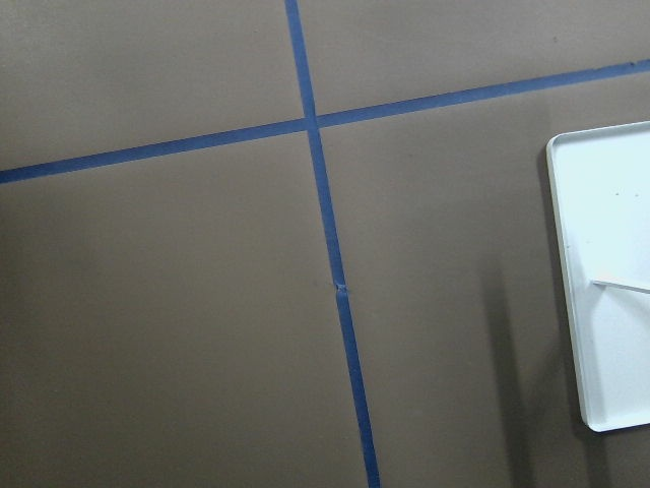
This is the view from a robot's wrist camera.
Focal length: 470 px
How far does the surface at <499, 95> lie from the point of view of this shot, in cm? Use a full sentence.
From the viewpoint of this photo, the surface at <499, 95> is 38.3 centimetres away.
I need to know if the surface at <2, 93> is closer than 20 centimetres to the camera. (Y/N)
N
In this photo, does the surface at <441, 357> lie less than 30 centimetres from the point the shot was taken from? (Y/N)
N
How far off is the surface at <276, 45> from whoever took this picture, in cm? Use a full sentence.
The surface at <276, 45> sits 37.9 centimetres from the camera.
